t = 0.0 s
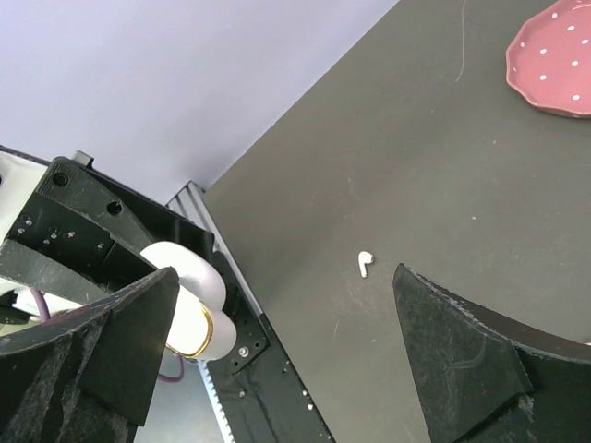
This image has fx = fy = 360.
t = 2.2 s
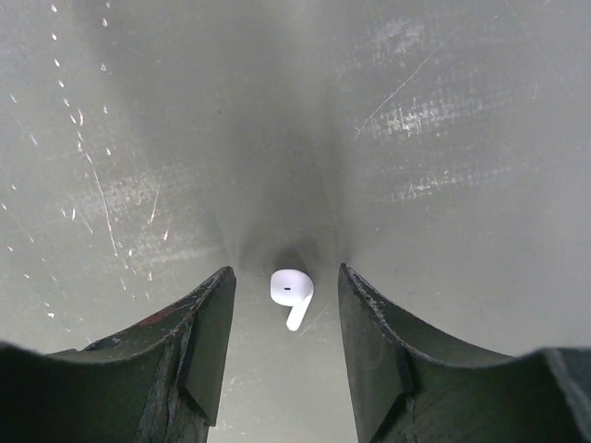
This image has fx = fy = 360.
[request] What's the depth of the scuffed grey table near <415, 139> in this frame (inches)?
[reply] 5.3 in.
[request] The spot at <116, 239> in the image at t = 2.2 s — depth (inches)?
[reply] 6.1 in.
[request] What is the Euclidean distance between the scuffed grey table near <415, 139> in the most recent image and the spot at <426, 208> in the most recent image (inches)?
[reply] 1.1 in.
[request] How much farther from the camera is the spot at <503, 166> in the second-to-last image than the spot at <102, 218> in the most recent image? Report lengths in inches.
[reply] 10.9 in.
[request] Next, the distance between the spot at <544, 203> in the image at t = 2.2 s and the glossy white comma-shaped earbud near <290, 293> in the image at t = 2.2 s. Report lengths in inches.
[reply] 4.2 in.
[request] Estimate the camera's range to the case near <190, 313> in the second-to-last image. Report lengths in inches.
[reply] 6.2 in.
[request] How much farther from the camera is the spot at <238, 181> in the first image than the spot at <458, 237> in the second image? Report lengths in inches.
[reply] 20.7 in.
